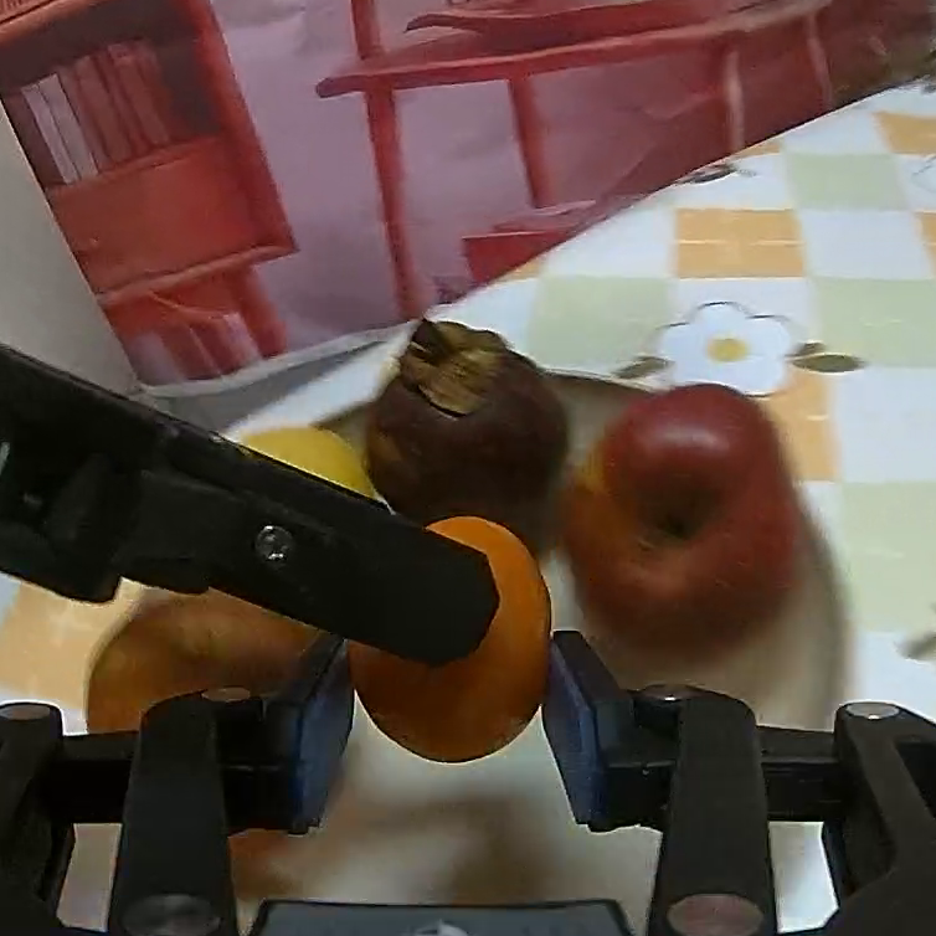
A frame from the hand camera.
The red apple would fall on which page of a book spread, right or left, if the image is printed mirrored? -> left
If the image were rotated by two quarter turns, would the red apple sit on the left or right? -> left
